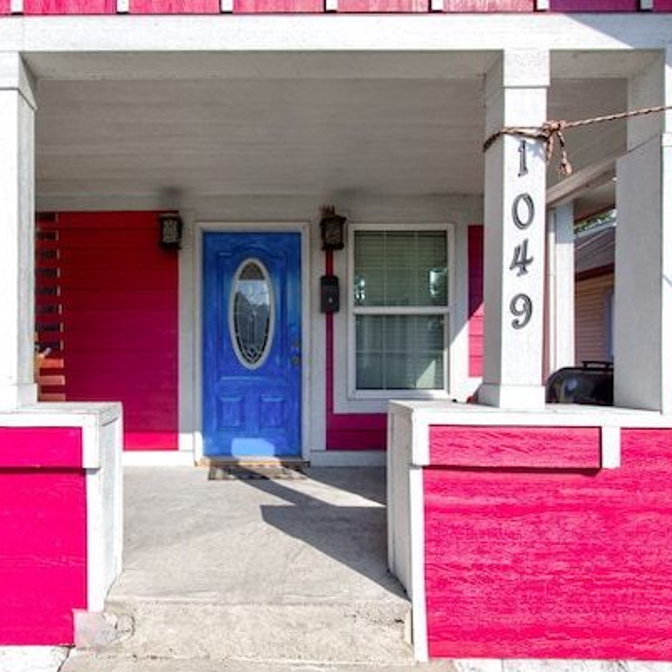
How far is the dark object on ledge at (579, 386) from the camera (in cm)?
292.8
